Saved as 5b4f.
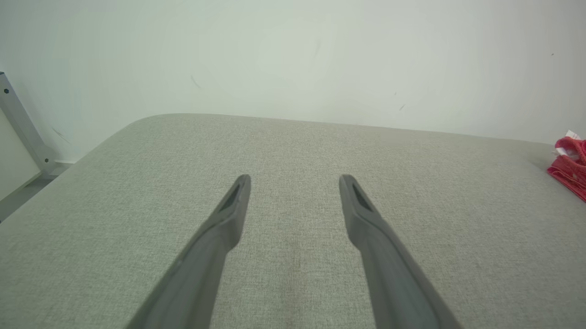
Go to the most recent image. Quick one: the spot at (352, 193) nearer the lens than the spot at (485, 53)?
Yes
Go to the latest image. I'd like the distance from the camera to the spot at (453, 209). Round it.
~0.25 m
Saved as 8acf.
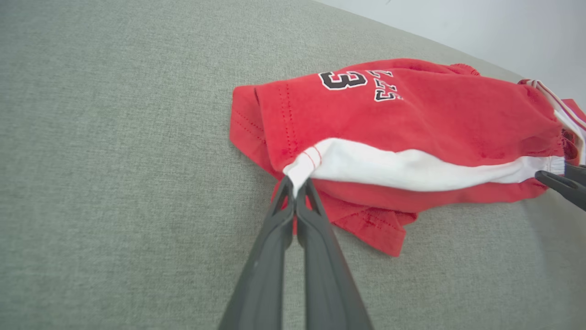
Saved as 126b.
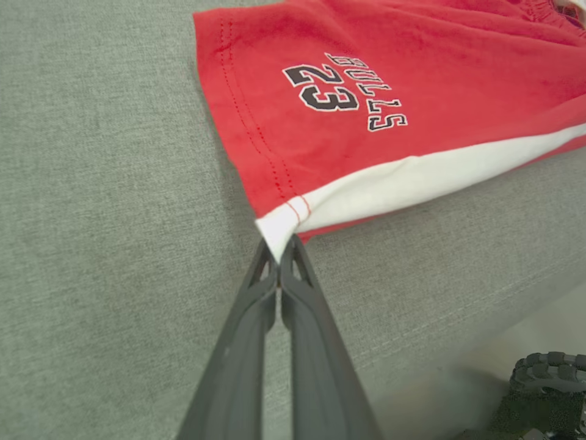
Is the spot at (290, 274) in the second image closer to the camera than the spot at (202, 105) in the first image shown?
Yes
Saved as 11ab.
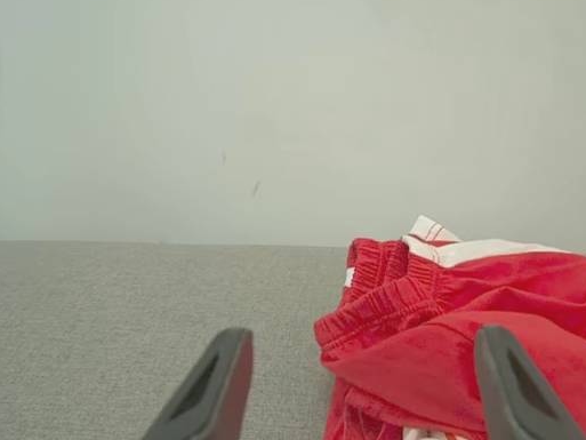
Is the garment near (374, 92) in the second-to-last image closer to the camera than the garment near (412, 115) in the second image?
No
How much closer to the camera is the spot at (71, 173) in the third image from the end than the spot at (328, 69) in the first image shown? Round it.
0.45 m
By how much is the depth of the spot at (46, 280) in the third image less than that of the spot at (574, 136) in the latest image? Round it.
0.49 m
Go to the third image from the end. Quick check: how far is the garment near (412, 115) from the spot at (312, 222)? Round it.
~0.11 m
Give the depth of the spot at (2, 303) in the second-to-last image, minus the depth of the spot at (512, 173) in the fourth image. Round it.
-0.52 m
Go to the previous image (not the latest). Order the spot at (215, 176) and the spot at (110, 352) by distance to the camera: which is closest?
The spot at (110, 352)
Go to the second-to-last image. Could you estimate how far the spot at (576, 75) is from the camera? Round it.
~0.19 m
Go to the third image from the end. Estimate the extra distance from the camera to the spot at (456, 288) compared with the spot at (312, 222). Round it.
~0.08 m
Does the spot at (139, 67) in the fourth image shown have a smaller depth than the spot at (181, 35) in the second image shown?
No
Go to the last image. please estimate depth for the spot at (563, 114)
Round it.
~0.58 m
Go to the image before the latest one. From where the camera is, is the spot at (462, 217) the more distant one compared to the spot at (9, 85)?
Yes
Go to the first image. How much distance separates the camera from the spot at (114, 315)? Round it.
~0.15 m
